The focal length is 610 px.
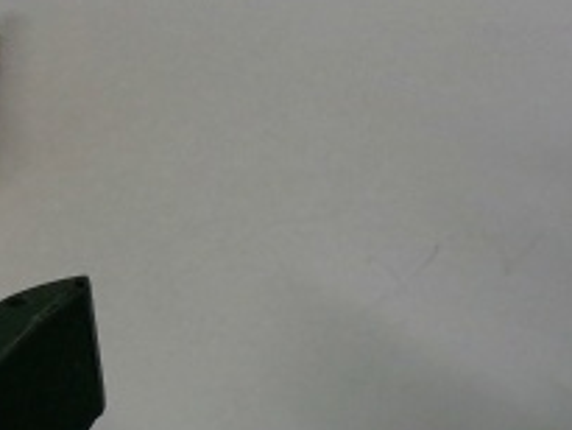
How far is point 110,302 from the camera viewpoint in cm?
17.1

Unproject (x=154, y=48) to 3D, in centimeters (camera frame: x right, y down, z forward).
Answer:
(-5.1, -6.6, 25.1)

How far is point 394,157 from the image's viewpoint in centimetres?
17.6

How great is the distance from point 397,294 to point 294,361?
0.030 m

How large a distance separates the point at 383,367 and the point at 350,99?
9.5 centimetres

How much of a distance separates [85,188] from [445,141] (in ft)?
0.384

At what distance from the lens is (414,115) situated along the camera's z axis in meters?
0.184

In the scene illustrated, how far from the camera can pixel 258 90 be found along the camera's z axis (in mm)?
214

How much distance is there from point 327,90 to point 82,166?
0.288 feet

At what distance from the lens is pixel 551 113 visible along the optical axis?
16.9cm

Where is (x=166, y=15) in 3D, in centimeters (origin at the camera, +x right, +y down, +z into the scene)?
(-5.0, -8.4, 26.6)

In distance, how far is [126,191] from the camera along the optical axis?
200 mm

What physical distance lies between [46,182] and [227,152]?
6.6 cm

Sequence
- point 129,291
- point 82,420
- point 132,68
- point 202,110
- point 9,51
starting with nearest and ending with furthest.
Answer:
point 82,420 → point 129,291 → point 202,110 → point 132,68 → point 9,51

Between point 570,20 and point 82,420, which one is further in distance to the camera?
point 570,20

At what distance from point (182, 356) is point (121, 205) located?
0.208 feet

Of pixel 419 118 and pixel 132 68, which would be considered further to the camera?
pixel 132 68

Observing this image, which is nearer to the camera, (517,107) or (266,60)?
(517,107)

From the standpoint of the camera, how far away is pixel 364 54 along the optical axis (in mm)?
210

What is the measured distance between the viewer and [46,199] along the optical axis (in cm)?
20.9

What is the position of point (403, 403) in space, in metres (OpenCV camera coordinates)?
(0.026, 0.041, 0.128)

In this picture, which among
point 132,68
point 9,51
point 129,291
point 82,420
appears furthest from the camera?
point 9,51

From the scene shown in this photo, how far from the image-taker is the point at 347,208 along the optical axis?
0.552ft
